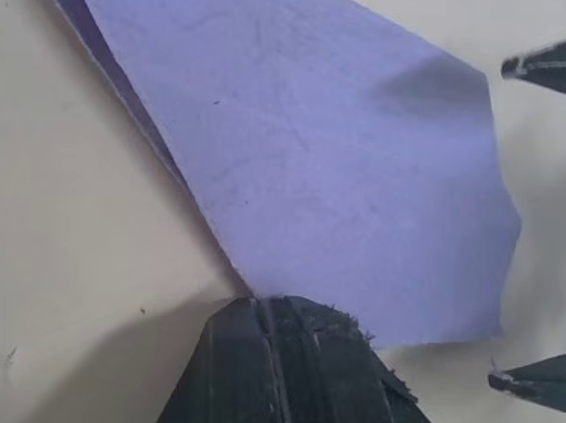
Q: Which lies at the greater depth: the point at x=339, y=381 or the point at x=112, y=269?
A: the point at x=112, y=269
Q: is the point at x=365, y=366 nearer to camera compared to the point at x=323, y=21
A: yep
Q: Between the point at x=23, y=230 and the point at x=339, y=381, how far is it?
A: 47 mm
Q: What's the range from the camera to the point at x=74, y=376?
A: 78 mm
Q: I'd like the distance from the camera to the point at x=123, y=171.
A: 90 mm
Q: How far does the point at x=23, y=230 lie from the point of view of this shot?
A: 78 mm
